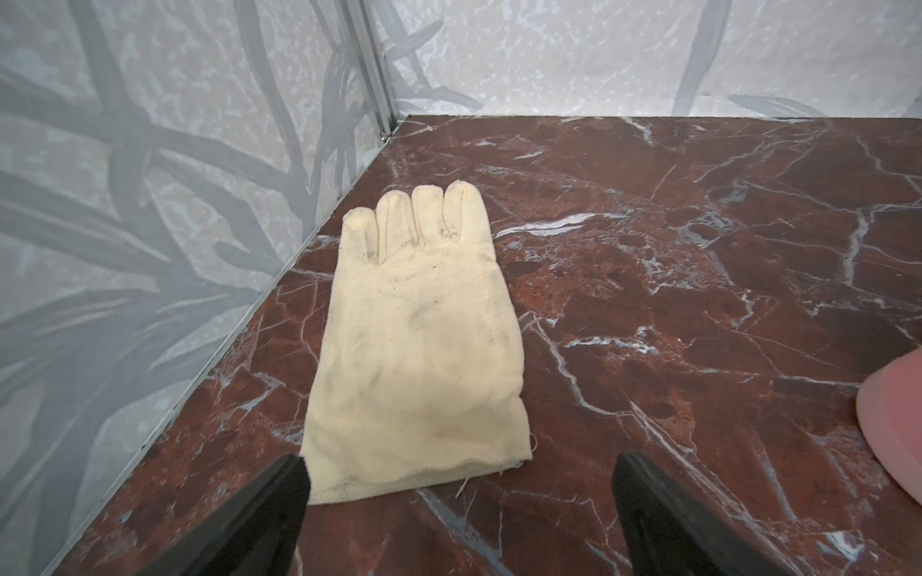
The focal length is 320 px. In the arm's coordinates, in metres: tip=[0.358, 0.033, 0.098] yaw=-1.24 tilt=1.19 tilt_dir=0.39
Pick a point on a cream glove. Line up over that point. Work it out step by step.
Cream glove: pixel (415, 324)
Spot straight below the gripper: (483, 518)
Offset right in the picture ≈ -0.043 m
Offset up in the picture ≈ 0.107 m
Picture right, in the arm's axes = (cos(yaw), sin(yaw)) = (cos(-1.24), sin(-1.24)) = (0.325, -0.946)
Picture up, in the arm's axes = (-sin(yaw), cos(yaw)) = (0.946, 0.325)
Move = offset right * picture right + offset up * picture up = -0.043 * (0.325, -0.946) + 0.107 * (0.946, 0.325) = (0.087, 0.075) m
Goal = tip + move = (0.358, 0.033) + (0.087, 0.075) = (0.445, 0.108) m
Length of the move = sqrt(0.087^2 + 0.075^2) = 0.115 m
Lined up to begin with (within 0.02 m)? 0.115 >= 0.02, so no
